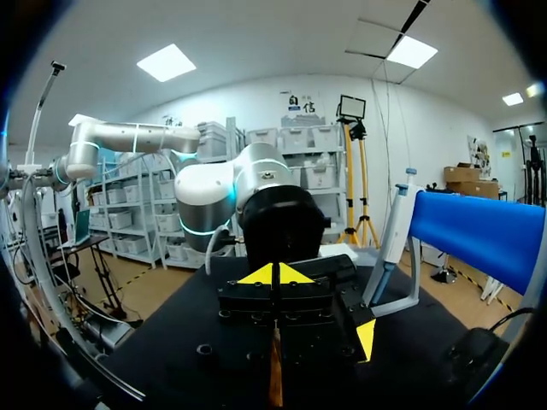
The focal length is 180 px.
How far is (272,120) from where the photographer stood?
2.259 metres

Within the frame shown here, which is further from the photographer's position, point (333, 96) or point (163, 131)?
point (333, 96)

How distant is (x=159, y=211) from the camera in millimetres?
2359

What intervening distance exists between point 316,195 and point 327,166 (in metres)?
0.675

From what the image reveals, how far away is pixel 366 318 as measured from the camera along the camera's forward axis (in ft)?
0.372

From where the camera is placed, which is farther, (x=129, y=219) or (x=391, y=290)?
(x=129, y=219)

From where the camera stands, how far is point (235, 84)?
2.251 meters

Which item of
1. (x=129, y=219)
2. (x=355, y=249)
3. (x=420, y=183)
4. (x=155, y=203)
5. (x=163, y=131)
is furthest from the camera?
(x=129, y=219)

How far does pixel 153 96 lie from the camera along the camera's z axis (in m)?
2.065

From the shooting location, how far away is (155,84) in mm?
1745

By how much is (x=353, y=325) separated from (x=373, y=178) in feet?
8.161

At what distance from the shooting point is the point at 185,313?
335 mm

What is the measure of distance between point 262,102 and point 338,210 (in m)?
1.777

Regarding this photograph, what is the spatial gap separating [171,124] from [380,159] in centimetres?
323.2

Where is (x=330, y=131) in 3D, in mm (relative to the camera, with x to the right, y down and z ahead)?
(541, -699, 1693)

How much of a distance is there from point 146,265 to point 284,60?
348.5cm

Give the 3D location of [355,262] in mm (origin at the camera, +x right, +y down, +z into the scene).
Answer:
(228, 185, 471)

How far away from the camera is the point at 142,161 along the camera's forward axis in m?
1.976

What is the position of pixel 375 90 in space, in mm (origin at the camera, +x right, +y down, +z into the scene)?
(1516, -1690, 2098)

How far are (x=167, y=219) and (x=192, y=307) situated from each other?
6.322ft

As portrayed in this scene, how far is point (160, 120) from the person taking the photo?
2.385 m

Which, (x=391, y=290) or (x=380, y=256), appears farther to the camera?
(x=391, y=290)

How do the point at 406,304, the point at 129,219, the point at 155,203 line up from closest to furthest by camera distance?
the point at 406,304, the point at 155,203, the point at 129,219
